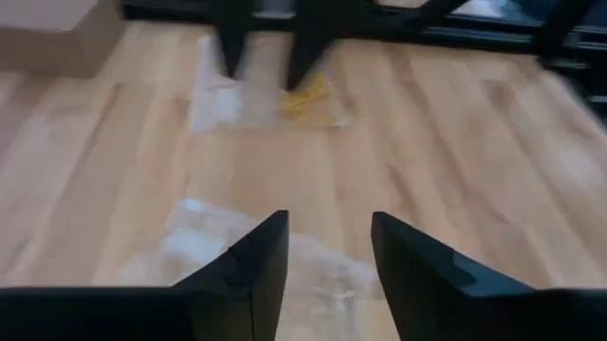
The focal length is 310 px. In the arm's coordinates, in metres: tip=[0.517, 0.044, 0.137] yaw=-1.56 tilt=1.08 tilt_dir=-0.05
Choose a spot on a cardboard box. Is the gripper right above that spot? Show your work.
Cardboard box: at (60, 33)
Where the gripper would land: (300, 327)
Gap right in the picture ≈ -0.232 m
Gap up in the picture ≈ 0.223 m
Picture right, in the arm's axes = (cos(yaw), sin(yaw)) = (cos(-1.56), sin(-1.56)) = (0.011, -1.000)
Picture up, in the arm's axes = (-sin(yaw), cos(yaw)) = (1.000, 0.011)
Move = gap right × picture right + gap up × picture up = -0.232 × (0.011, -1.000) + 0.223 × (1.000, 0.011) = (0.220, 0.234) m
New position = tip + move = (0.517, 0.044) + (0.220, 0.234) = (0.737, 0.278) m
Distance to move = √(0.220² + 0.234²) = 0.321 m
Lined up (within 0.02 m)? 0.321 ≥ 0.02, so no
